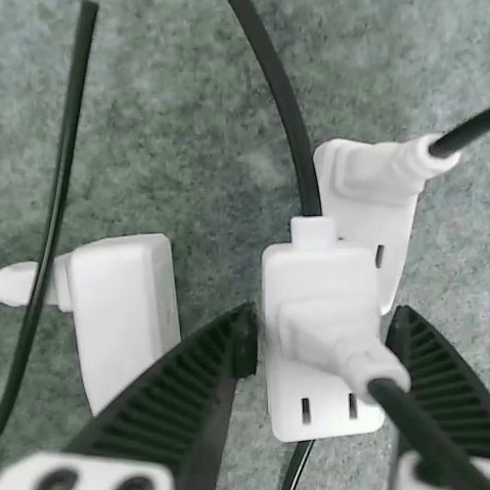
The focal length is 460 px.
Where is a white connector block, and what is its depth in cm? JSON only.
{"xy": [319, 280], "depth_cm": 11.0}
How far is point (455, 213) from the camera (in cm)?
15.9
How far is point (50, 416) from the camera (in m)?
0.14
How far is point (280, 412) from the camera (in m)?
0.11
